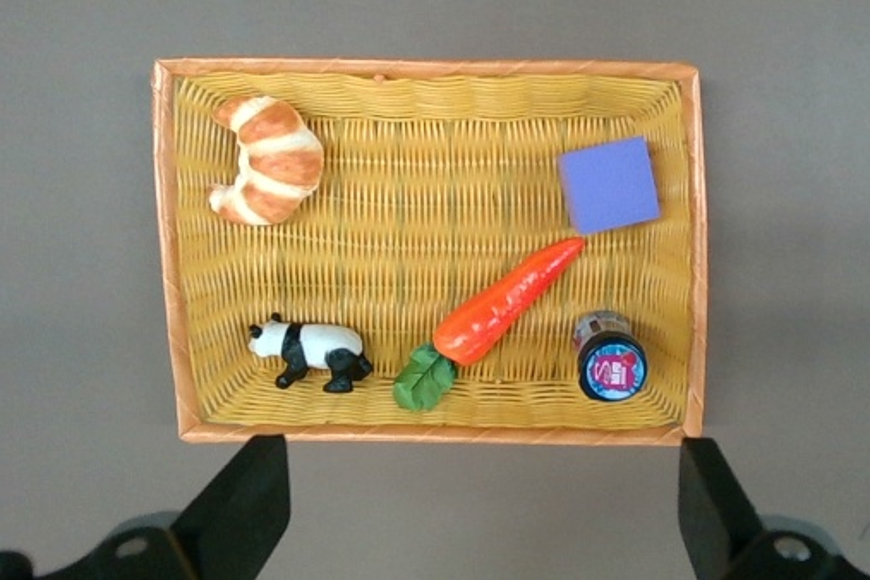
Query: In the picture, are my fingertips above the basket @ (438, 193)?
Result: Nope
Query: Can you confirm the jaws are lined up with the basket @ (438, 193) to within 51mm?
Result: Nope
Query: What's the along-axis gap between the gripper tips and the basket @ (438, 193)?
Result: About 38.2cm
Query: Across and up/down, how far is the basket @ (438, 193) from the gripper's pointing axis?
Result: 6.1cm to the left, 5.5cm up
